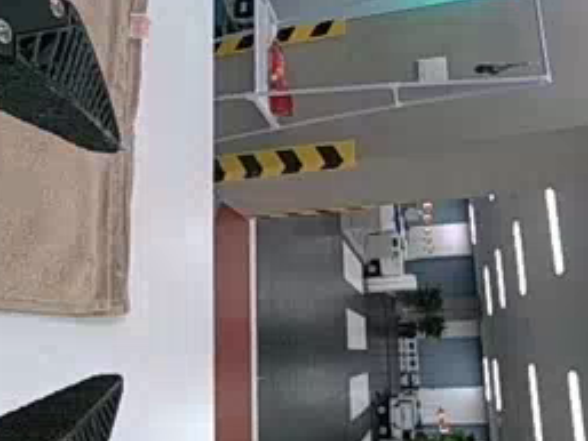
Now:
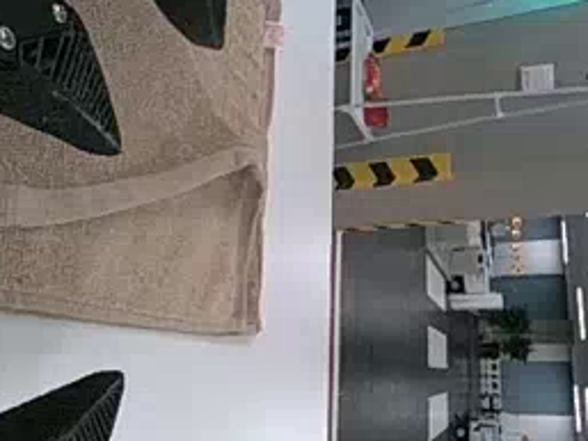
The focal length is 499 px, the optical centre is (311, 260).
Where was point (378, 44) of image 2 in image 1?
[283, 32]
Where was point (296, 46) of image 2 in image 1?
[167, 36]
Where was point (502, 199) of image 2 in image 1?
[405, 185]
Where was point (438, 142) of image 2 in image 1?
[342, 130]
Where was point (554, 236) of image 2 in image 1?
[463, 219]
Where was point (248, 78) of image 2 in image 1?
[108, 68]
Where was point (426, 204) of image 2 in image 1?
[333, 190]
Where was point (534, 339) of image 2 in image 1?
[446, 317]
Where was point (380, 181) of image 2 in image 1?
[288, 168]
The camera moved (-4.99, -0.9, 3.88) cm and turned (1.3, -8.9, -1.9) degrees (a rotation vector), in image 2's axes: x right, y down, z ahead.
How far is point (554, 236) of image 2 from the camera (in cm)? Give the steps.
In image 1: (463, 219)
Lens distortion: small
Corrected for the turn = (463, 219) rotated by (-1.3, 8.9, 1.9) degrees = (554, 235)
Parallax in y = 235 - 236 = -1 px, too small to triangulate
Depth by eye ~ 1397.7 cm
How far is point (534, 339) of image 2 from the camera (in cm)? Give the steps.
In image 1: (446, 317)
Lens distortion: small
Corrected for the turn = (446, 317) rotated by (-1.3, 8.9, 1.9) degrees = (532, 338)
Parallax in x = 532 - 534 = -2 px, too small to triangulate
Depth by eye ~ 1382.4 cm
